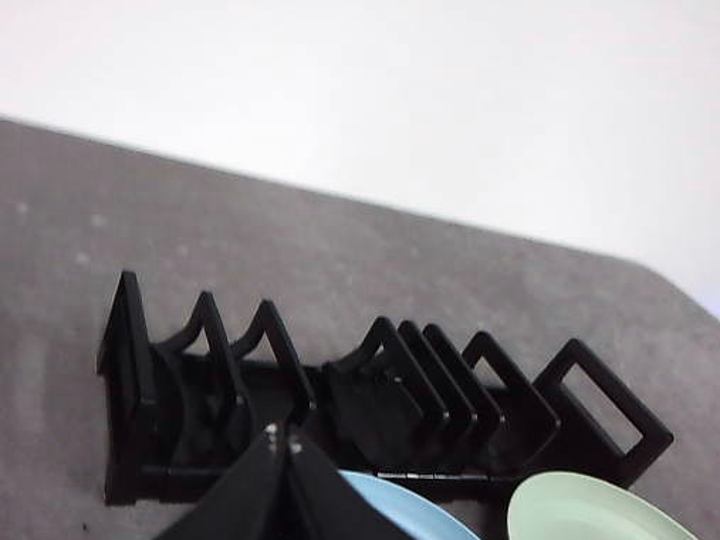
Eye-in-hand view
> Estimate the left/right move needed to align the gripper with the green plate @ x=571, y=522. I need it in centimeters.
right by 20.8 cm
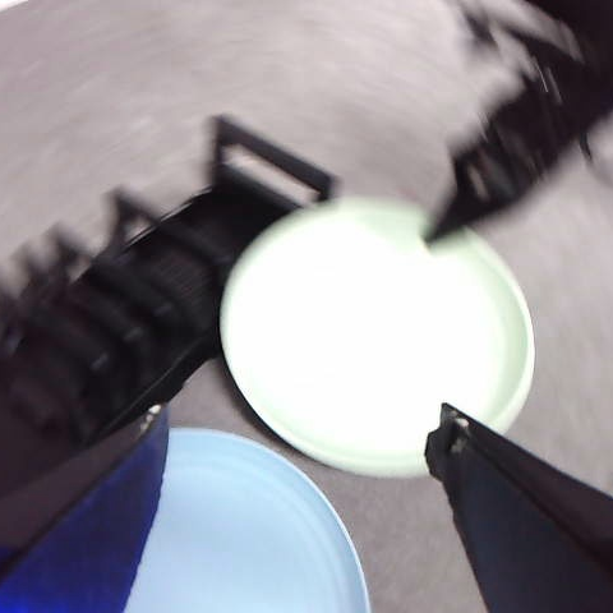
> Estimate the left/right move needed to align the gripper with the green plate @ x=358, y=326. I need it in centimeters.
right by 3.9 cm
